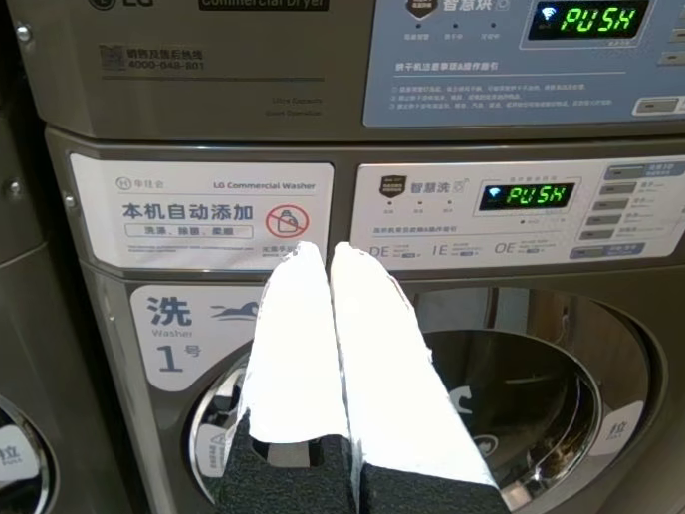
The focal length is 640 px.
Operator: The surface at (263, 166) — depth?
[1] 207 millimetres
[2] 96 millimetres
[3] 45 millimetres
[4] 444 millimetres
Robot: [4]
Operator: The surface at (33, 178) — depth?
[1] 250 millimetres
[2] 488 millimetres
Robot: [2]
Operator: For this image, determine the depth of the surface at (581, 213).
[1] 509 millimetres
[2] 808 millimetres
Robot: [1]
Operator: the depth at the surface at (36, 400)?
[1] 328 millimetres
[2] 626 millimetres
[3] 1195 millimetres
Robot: [2]
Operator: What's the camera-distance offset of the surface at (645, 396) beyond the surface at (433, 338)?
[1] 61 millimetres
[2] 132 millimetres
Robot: [2]
